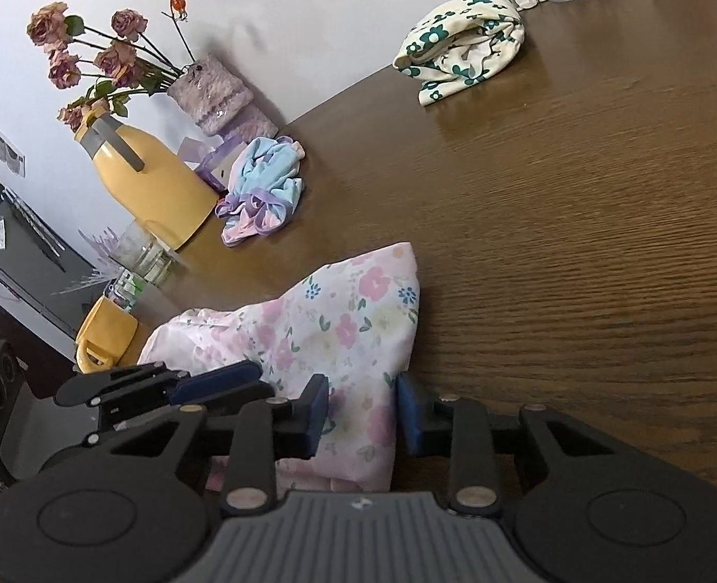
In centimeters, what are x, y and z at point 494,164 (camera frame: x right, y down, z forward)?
(8.8, -8.2, 23.5)

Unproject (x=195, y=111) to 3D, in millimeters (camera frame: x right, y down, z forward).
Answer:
(-332, -365, 690)

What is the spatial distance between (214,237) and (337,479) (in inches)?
20.03

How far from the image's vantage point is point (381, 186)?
12.39 inches

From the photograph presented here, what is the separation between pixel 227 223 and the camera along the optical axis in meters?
0.526

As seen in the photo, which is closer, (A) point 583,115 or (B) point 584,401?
(B) point 584,401

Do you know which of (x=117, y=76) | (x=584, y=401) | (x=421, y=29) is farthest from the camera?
(x=117, y=76)

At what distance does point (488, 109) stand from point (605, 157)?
13.7 cm

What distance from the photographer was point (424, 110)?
0.365 meters

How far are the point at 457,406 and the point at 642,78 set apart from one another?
0.858 ft

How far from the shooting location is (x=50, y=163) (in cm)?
143.7

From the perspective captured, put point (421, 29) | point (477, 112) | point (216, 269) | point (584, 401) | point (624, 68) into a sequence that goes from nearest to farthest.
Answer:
point (584, 401)
point (624, 68)
point (477, 112)
point (421, 29)
point (216, 269)

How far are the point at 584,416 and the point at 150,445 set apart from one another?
0.132 meters

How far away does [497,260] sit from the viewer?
0.610 feet

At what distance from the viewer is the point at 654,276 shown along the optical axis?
0.407ft

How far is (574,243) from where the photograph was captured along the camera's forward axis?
0.161m

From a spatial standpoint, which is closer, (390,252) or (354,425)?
(354,425)

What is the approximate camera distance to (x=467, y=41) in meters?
0.320

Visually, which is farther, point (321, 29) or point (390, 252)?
point (321, 29)

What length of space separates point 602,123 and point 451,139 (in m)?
0.126

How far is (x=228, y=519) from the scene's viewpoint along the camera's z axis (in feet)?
0.165

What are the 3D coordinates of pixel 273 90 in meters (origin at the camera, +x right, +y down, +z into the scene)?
(-0.183, -0.426, 0.746)

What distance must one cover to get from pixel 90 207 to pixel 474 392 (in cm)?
212.2
